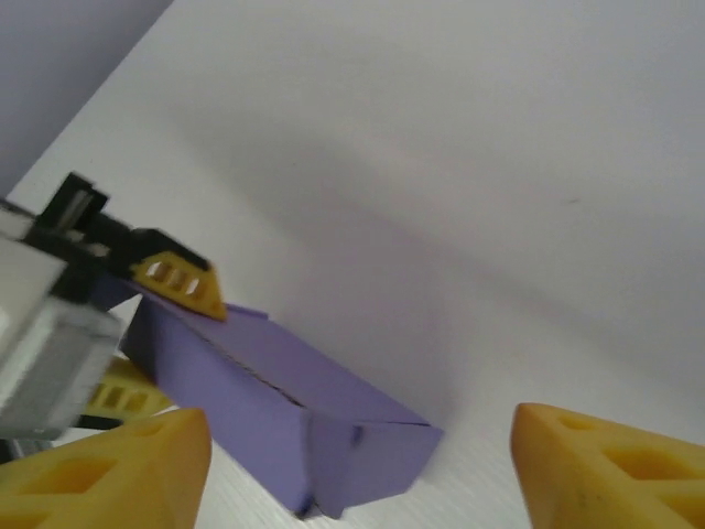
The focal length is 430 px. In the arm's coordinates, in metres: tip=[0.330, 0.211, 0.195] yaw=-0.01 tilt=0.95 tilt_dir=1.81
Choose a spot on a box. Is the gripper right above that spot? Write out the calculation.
Box: pixel (277, 402)
Going straight down, the gripper lands at: (463, 453)
Error right in the image ≈ -0.050 m
Error up in the image ≈ 0.014 m
Image right, in the arm's axes = (cos(yaw), sin(yaw)) = (cos(-0.01), sin(-0.01)) = (1.000, -0.010)
Image up, in the arm's axes = (-sin(yaw), cos(yaw)) = (0.010, 1.000)
Move = error right × image right + error up × image up = -0.050 × (1.000, -0.010) + 0.014 × (0.010, 1.000) = (-0.050, 0.015) m
Goal = tip + move = (0.330, 0.211) + (-0.050, 0.015) = (0.280, 0.226) m
Length of the move = √((-0.050)² + 0.015²) = 0.052 m
Lined up (within 0.02 m)? 0.052 ≥ 0.02, so no
